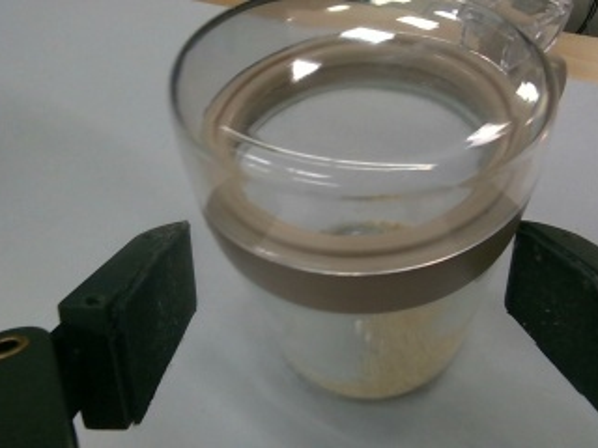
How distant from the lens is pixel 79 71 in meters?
0.32

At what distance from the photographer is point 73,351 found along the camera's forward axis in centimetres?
6.5

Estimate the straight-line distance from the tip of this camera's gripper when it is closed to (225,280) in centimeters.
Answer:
8.6

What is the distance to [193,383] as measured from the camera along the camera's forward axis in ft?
0.51

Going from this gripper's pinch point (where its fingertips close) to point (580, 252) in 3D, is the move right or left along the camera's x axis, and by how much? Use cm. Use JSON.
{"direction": "right", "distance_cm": 4.1}

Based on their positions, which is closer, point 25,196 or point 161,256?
point 161,256

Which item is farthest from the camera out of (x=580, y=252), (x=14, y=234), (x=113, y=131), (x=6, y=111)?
(x=6, y=111)

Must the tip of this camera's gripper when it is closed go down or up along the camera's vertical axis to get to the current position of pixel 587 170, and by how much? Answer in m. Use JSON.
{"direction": "up", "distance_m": 0.032}

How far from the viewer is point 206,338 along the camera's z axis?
0.17m

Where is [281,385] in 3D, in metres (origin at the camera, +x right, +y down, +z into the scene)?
(-0.006, 0.059, 0.150)

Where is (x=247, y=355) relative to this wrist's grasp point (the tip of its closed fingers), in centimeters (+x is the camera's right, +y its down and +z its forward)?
(-3.4, 4.5, 4.7)

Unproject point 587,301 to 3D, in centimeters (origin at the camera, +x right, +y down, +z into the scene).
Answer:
(5.3, 1.4, 7.2)

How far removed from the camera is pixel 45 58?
13.27 inches

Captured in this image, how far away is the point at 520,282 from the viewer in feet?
0.30

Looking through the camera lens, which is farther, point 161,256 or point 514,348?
point 514,348

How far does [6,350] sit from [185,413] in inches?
3.94

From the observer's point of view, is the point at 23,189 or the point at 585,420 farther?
the point at 23,189

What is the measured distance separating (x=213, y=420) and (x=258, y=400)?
0.02 meters

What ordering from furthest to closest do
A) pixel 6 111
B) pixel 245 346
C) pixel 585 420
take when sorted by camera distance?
pixel 6 111 > pixel 245 346 > pixel 585 420

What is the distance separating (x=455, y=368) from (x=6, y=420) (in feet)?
0.44

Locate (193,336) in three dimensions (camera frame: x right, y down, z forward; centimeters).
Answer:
(-4.3, 4.6, 16.7)

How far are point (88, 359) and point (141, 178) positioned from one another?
18.2 centimetres

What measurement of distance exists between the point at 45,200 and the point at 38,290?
6.1 cm

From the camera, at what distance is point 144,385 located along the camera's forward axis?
0.239ft

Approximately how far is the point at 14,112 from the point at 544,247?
33.9 centimetres

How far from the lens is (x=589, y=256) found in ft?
0.25

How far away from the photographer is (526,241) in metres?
0.09
